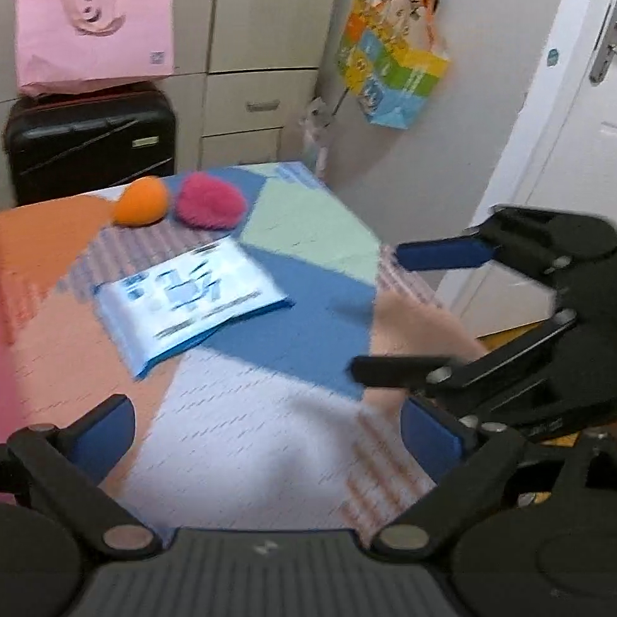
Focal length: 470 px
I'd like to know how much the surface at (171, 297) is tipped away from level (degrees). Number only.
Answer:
4
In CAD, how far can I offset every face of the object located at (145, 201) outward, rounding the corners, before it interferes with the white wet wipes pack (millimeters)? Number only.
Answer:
63
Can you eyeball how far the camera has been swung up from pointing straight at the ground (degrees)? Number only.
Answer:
45
